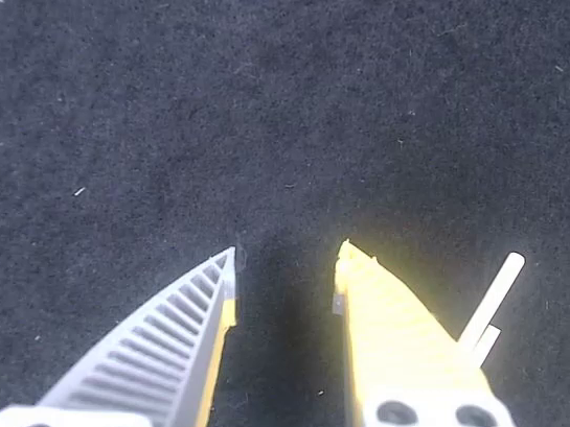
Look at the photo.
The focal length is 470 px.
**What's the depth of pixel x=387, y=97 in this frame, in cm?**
15

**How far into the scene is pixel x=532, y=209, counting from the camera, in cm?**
17

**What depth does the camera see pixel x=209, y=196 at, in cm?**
14

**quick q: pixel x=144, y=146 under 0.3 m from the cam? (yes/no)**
Yes.

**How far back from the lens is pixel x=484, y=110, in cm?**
16

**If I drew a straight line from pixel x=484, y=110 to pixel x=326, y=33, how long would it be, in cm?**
6

